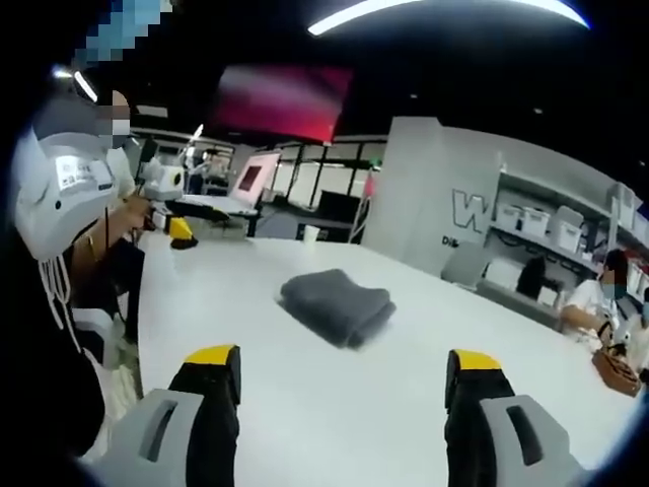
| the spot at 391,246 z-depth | 310 cm |
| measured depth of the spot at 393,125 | 301 cm |
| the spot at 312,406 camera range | 20 cm |
